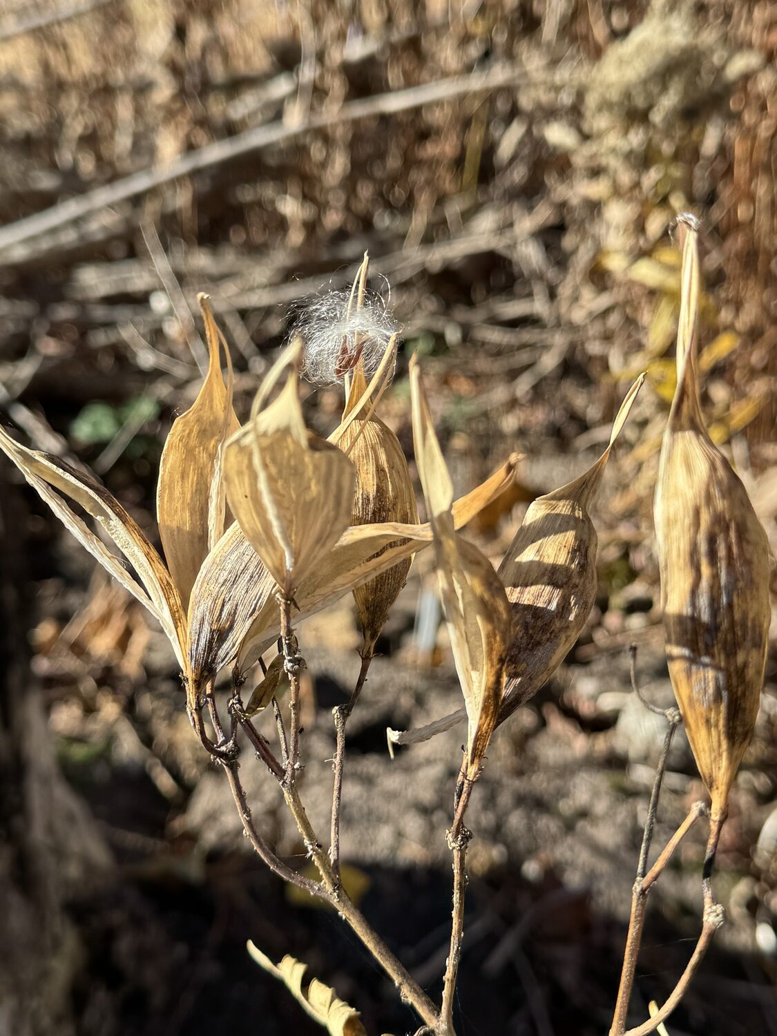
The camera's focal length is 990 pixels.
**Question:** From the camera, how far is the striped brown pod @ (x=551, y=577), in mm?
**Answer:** 195mm

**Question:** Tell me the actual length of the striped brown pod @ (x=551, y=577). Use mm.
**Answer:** 74mm

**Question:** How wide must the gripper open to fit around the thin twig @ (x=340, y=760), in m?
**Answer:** 0.002m

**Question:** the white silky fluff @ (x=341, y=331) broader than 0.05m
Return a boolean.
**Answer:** False

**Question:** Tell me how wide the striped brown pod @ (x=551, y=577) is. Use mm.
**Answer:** 19mm

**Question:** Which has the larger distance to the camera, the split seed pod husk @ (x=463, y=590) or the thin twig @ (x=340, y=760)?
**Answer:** The thin twig

